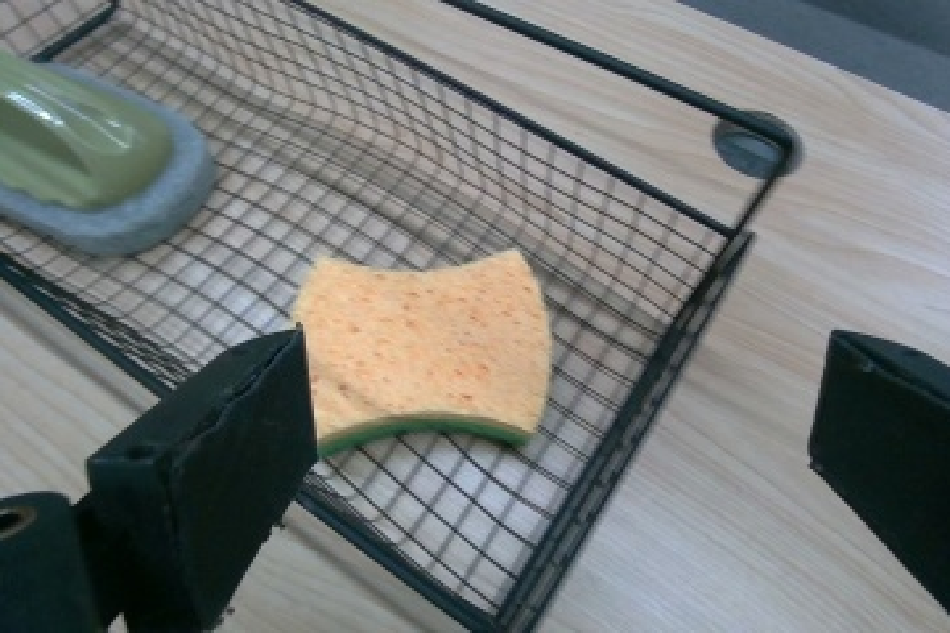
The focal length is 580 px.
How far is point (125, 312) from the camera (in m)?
0.25
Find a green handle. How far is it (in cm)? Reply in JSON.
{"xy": [51, 138], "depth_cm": 23.9}
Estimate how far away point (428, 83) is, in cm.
32.2
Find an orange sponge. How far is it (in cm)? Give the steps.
Position in the image: (423, 346)
Edges: (418, 272), (426, 428)
Apparent span = √((426 − 418)² + (428 − 272)²) = 156 px
Real span ≈ 6.1 cm
Depth = focal length × real span ÷ apparent span = 580 × 6.1 ÷ 156 = 22.7 cm
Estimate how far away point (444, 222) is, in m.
0.28
